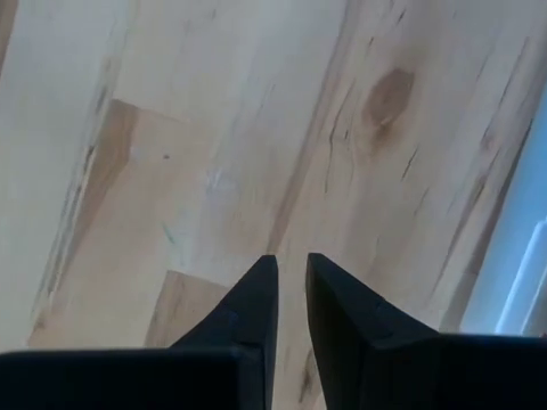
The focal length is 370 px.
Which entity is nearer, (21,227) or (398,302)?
(21,227)

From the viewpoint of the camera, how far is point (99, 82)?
0.146 metres

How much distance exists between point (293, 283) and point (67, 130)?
0.386 ft

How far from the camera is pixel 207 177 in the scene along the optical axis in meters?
0.158

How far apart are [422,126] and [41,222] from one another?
0.171 m

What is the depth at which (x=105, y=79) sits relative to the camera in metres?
0.147

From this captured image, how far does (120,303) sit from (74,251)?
0.101 feet

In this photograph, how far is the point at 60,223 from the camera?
0.503 feet

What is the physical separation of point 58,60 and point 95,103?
0.021 m

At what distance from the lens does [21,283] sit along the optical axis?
15.5cm

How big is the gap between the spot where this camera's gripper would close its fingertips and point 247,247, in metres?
0.058

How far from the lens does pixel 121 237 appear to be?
0.158 m

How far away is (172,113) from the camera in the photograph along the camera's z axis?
0.499 feet

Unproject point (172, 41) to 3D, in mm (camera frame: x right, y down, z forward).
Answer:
(-41, -66, 148)

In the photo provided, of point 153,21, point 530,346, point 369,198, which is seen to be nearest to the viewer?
point 530,346

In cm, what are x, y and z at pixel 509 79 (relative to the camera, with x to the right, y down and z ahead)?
(10.3, -5.5, 16.8)

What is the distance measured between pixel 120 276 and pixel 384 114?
136mm

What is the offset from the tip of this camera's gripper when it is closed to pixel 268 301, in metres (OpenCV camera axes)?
(-0.005, 0.000, -0.035)

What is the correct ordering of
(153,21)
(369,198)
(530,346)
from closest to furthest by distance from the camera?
(530,346) → (153,21) → (369,198)

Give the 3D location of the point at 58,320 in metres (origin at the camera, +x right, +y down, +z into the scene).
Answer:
(-0.097, 0.052, 0.160)

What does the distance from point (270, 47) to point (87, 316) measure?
0.467 feet

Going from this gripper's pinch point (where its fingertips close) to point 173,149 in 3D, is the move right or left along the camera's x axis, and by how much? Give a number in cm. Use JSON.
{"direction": "left", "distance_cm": 4.6}

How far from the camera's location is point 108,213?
6.11 inches

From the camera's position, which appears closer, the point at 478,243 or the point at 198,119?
the point at 198,119

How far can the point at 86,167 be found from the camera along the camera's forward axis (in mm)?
151

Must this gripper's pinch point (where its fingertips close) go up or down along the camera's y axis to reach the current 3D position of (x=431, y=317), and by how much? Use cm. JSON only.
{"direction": "down", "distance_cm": 3.5}
